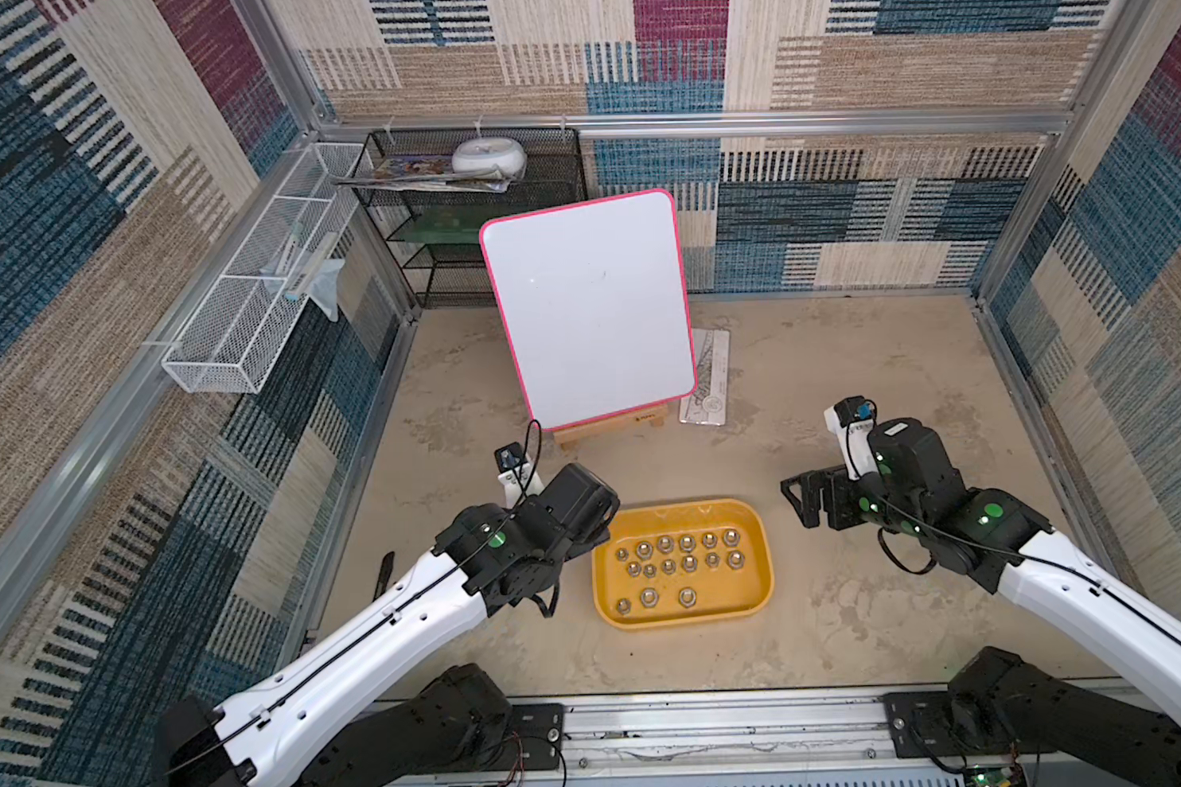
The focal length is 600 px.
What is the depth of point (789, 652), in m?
0.816
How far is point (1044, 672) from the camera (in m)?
0.634
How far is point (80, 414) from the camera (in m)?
0.576
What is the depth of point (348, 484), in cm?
102.8
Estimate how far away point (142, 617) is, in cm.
64.3
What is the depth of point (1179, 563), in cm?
80.5
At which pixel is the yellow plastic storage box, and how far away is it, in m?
(688, 562), 0.878 m
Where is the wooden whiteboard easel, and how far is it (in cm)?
(664, 416), 101.6 cm
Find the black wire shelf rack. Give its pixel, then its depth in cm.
(430, 192), 81.4 cm
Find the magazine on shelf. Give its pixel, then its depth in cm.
(398, 174), 92.5 cm
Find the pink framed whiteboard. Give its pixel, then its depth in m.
(599, 304), 0.893 m
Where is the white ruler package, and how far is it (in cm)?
(706, 404), 105.5 cm
